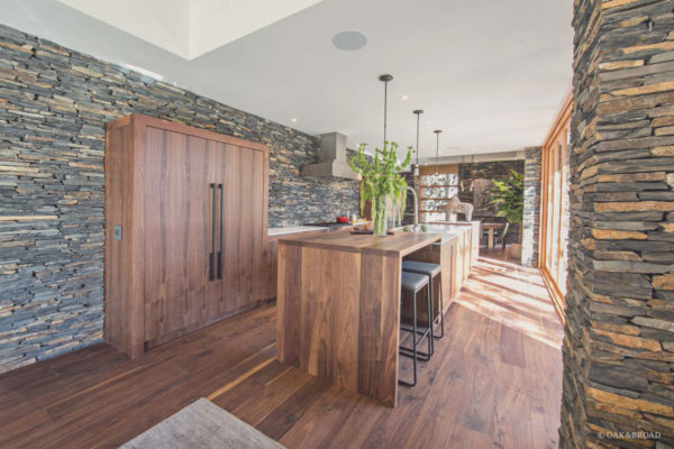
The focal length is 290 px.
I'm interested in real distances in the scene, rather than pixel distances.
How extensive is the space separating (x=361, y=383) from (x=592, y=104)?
71.8 inches

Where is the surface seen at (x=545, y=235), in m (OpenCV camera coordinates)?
(4.07, 0.21, 5.65)

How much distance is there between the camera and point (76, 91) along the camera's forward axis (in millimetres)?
2410

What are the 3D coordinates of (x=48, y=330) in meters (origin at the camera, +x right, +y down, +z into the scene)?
(-2.30, 0.85, 2.31)

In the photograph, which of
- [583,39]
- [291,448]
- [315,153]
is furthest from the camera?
[315,153]

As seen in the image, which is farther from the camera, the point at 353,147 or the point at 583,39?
the point at 353,147

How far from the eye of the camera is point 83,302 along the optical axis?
8.13ft

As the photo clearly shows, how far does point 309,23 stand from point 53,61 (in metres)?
2.07

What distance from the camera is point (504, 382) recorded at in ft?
6.60

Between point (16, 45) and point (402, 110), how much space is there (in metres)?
3.72

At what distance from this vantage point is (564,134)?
3.87 metres

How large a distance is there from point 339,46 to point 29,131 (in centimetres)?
247

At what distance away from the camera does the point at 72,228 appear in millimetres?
2396

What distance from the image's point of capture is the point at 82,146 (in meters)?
2.44

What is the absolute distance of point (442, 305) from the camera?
9.23ft

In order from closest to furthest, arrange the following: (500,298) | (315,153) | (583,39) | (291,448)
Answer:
1. (583,39)
2. (291,448)
3. (500,298)
4. (315,153)

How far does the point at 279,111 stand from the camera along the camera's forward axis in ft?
13.3

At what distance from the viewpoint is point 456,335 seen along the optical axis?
2.75 m

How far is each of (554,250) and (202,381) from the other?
5.05 m

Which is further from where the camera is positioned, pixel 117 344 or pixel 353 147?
pixel 353 147

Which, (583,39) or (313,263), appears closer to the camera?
(583,39)

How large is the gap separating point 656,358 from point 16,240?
11.7 ft

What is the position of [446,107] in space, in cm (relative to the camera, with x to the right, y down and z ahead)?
(143, -153, 377)
